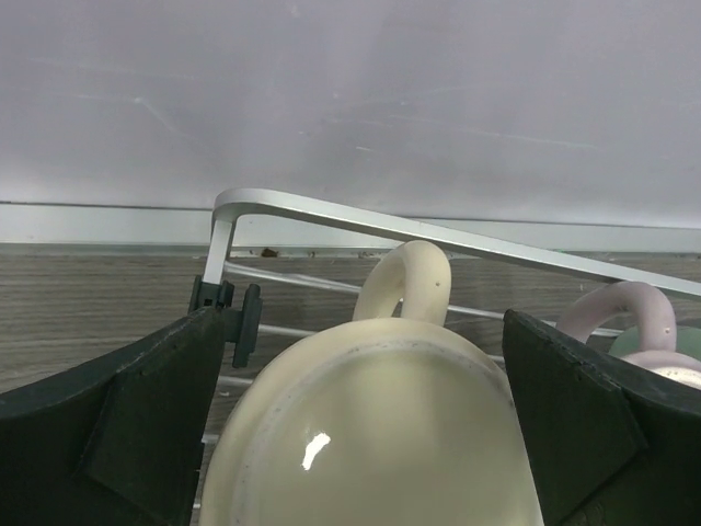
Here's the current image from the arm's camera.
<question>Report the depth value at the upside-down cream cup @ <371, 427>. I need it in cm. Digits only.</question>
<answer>11.7</answer>
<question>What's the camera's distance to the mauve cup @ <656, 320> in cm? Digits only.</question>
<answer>18.3</answer>
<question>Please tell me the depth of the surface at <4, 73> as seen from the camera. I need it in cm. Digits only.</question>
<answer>16.4</answer>
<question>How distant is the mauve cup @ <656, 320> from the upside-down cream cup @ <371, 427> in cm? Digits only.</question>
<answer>13.6</answer>
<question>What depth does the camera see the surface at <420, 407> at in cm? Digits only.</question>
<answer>12.1</answer>
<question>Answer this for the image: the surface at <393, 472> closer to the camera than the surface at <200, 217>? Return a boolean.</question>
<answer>True</answer>
